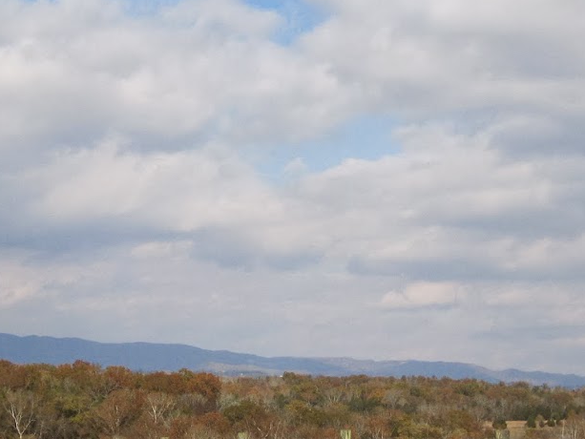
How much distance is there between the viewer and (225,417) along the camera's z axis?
7595 cm

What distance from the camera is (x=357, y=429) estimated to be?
71.5 m

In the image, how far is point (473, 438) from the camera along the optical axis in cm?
6614

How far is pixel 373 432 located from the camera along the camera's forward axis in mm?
51677

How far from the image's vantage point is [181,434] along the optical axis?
66.6 m
